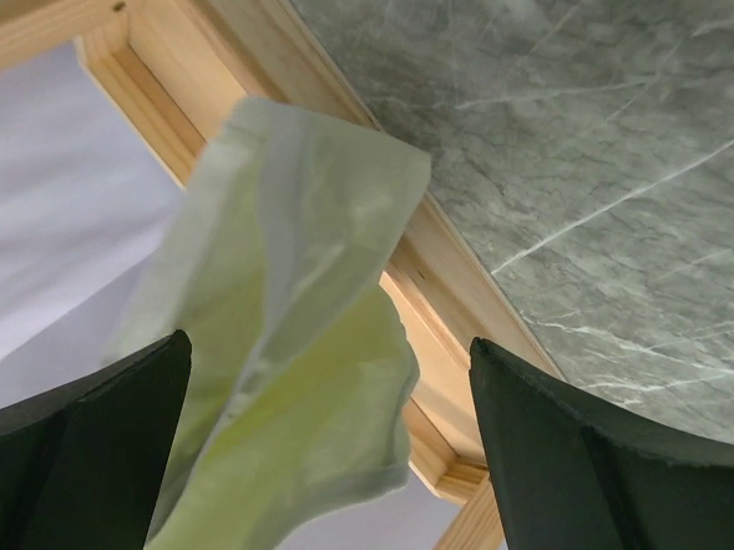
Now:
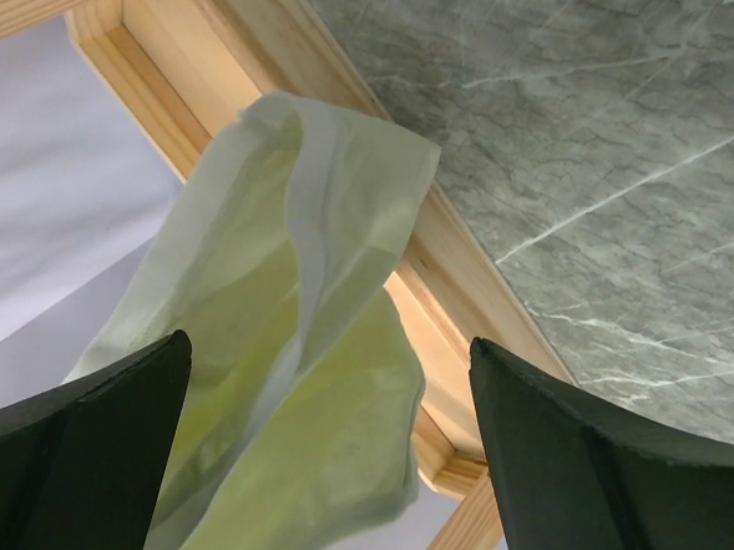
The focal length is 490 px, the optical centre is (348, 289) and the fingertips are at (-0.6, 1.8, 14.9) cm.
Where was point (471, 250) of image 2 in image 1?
[467, 261]
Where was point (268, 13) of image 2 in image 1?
[269, 38]
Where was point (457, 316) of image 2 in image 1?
[455, 325]
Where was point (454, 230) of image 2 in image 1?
[450, 242]
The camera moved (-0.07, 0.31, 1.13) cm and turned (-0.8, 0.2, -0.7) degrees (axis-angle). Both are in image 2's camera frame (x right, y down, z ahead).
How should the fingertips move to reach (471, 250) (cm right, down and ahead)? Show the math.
Same point in image 1: (467, 261)
Lens distortion: small
With the camera's turn undone = (467, 261) rotated by (0.8, -0.2, 0.7) degrees = (466, 256)
Disparity in y = 256 − 250 = 6 px, too small to triangulate
Depth ≈ 29.7 cm
Right of the camera = (x − centre x) × depth ÷ focal length = (471 − 348) × 29.7 ÷ 490 = 7.5 cm
Down from the camera = (y − centre y) × depth ÷ focal length = (250 − 289) × 29.7 ÷ 490 = -2.4 cm
From the fingertips = (right, down, depth) − fingertips = (7.5, -2.4, 29.7) − (-0.6, 1.8, 14.9) = (8.1, -4.2, 14.8) cm
If I closed now, would that point be between the fingertips? no
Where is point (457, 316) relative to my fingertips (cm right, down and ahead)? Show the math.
Same point in image 1: (455, 325)
Lens distortion: small
With the camera's turn undone = (455, 325) rotated by (0.8, -0.2, 0.7) degrees = (453, 319)
Disparity in x = 453 − 457 = -4 px, too small to triangulate
Depth ≈ 28.5 cm
Right of the camera = (x − centre x) × depth ÷ focal length = (457 − 348) × 28.5 ÷ 490 = 6.3 cm
Down from the camera = (y − centre y) × depth ÷ focal length = (316 − 289) × 28.5 ÷ 490 = 1.6 cm
From the fingertips = (right, down, depth) − fingertips = (6.3, 1.6, 28.5) − (-0.6, 1.8, 14.9) = (6.9, -0.2, 13.6) cm
If I closed now, would that point be between the fingertips? no
